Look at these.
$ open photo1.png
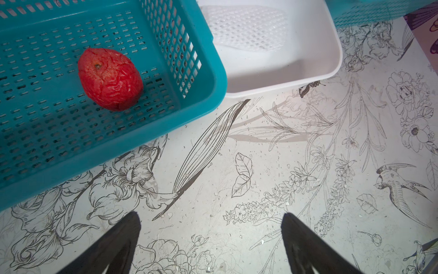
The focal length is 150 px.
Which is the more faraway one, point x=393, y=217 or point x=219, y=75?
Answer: point x=393, y=217
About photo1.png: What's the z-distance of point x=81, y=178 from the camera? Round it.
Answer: roughly 0.20 m
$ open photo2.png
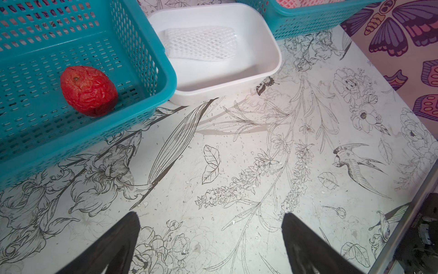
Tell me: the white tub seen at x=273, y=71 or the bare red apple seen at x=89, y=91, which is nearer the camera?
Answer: the bare red apple
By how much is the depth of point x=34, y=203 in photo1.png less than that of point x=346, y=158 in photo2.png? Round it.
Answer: 0.16 m
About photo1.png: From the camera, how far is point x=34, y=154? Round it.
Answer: roughly 0.19 m
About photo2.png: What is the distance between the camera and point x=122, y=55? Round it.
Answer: roughly 0.30 m
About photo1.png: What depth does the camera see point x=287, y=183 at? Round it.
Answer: roughly 0.26 m
